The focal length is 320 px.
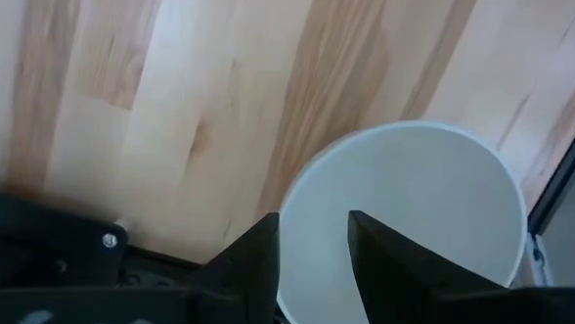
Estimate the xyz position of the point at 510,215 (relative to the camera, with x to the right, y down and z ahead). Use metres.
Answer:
(0.131, 0.032, 0.185)

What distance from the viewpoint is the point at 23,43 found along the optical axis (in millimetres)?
193

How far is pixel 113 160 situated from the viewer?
21.7cm

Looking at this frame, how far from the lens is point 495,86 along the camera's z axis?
0.235 metres

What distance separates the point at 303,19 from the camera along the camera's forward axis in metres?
0.209

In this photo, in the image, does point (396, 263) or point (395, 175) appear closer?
point (396, 263)

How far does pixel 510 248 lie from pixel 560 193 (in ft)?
0.407

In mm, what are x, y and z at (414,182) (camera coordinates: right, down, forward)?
(87, 14, 218)

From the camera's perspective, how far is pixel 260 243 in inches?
3.10

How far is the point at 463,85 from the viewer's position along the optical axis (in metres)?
0.232

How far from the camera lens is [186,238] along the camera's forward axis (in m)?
0.237

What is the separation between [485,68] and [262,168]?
0.177 m

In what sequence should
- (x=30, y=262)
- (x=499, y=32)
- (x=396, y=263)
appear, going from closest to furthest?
(x=396, y=263)
(x=30, y=262)
(x=499, y=32)

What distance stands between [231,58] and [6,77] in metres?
0.141

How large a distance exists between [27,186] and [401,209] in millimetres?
263

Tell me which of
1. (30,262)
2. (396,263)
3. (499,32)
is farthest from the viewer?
(499,32)

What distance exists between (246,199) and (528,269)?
0.781 ft

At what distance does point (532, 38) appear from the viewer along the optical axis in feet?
0.752

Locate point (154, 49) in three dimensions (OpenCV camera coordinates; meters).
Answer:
(-0.085, -0.072, 0.203)

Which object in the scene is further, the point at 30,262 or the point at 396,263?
the point at 30,262

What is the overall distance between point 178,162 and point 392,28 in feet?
0.570

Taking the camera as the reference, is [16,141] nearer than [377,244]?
No

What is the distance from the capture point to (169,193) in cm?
22.7
